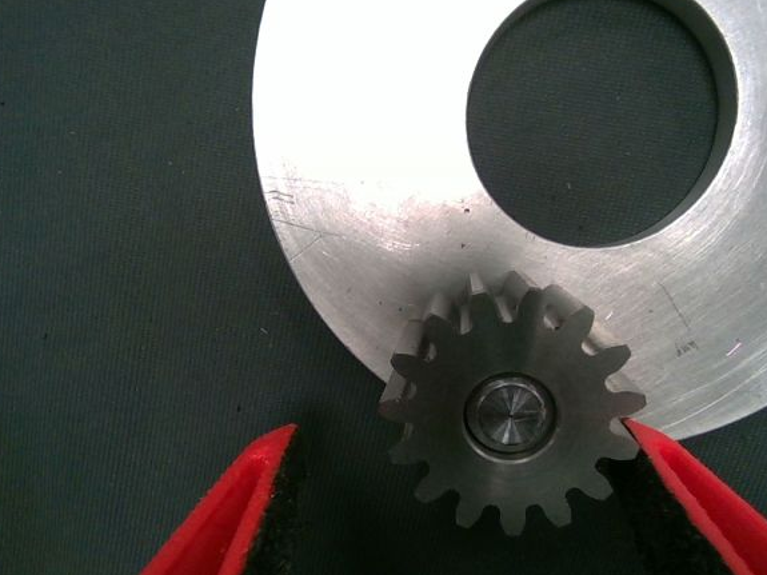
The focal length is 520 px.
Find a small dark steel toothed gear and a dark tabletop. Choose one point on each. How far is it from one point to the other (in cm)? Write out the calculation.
Small dark steel toothed gear: pixel (511, 414), depth ≈ 8.1 cm
Dark tabletop: pixel (116, 254), depth ≈ 12.0 cm
Gap in the image plane ≈ 9.0 cm
Depth gap = 12.0 - 8.1 = 3.9 cm
Total distance = √(gap in the image plane² + depth gap²) = √(9.0² + 3.9²) = 9.8 cm
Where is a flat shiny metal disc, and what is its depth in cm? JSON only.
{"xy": [380, 199], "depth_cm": 10.7}
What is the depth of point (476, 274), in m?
0.11
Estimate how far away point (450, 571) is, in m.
0.12
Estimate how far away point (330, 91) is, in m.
0.10
